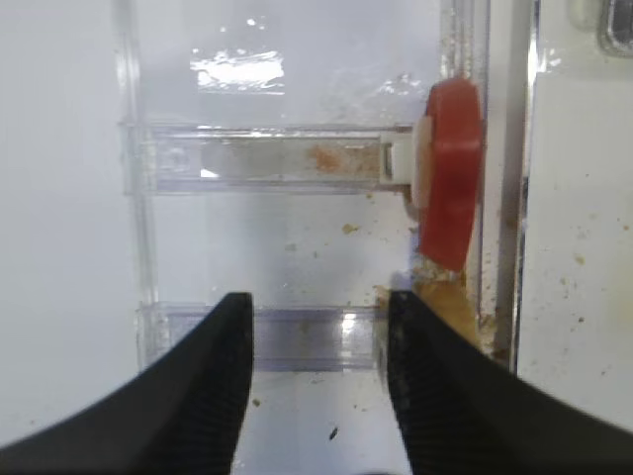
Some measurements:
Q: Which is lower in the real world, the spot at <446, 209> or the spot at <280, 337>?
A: The spot at <280, 337>
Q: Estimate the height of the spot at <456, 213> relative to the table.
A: 6.7 cm
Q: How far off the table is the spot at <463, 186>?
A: 7.0 cm
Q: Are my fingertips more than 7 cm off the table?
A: Yes
